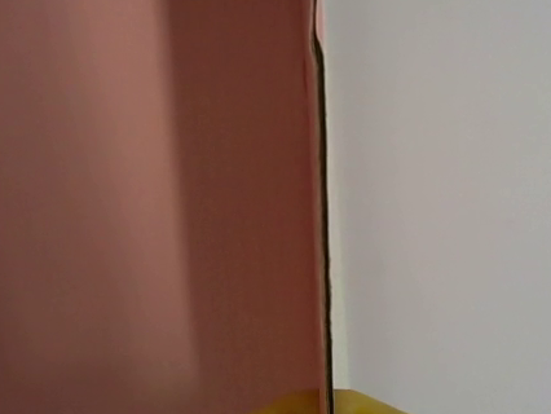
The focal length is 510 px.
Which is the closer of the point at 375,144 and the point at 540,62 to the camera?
the point at 540,62

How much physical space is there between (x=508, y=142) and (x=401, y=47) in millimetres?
126

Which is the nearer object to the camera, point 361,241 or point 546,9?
point 546,9

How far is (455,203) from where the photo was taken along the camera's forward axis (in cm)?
45.2

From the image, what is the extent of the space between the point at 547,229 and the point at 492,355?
134mm

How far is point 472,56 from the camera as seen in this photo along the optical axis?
421 mm

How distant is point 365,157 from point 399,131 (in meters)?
0.040

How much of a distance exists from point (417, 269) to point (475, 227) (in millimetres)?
70

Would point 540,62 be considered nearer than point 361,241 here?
Yes

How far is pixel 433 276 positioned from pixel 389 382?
0.425 feet

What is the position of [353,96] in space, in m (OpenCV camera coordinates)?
(0.073, -0.103, 0.470)

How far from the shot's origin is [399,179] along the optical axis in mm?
470

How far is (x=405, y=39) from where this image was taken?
44.0 cm

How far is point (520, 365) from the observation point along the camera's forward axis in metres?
0.455

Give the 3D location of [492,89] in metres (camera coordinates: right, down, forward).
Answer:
(0.186, -0.100, 0.420)

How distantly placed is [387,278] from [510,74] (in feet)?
0.719

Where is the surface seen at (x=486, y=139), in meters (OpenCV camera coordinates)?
(0.185, -0.060, 0.430)

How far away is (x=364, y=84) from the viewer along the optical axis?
18.26 inches

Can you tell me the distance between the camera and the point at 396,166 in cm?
46.8

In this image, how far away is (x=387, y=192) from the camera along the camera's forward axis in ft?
1.565

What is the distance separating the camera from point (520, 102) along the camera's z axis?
0.412 meters
